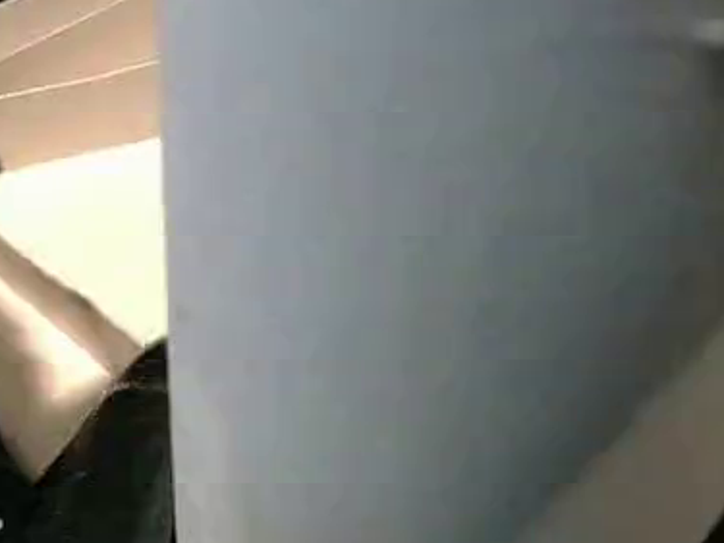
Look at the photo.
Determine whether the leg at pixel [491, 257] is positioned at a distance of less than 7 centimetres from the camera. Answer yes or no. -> yes
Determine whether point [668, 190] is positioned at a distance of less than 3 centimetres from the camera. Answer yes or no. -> no
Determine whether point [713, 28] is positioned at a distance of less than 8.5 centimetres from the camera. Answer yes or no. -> yes
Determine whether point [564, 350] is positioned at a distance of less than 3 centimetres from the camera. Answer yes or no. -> no
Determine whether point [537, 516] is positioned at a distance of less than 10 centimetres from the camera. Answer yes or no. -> yes
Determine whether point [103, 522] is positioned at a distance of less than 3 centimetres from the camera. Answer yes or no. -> no
